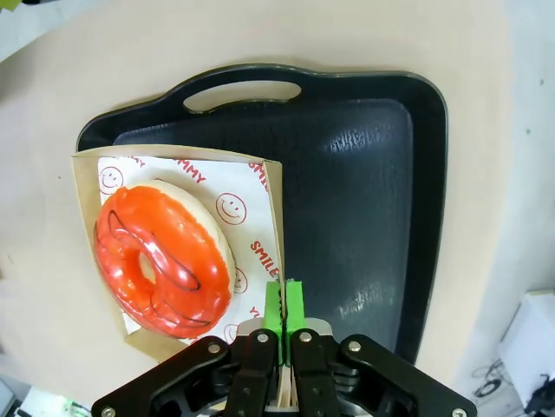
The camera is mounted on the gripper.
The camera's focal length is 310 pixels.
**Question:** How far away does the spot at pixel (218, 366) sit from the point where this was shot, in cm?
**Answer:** 9.4

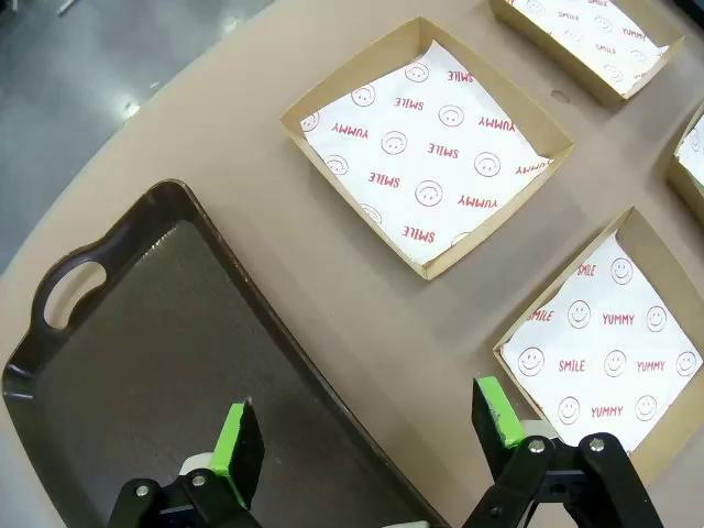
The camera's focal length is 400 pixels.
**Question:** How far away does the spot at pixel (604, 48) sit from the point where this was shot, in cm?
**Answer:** 24.9

